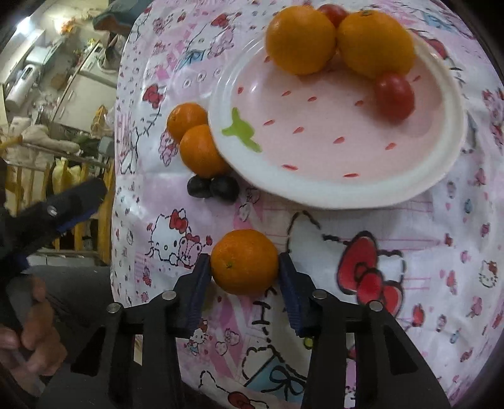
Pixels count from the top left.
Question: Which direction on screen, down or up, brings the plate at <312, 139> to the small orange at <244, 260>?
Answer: down

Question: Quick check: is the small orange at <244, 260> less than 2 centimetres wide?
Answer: No.

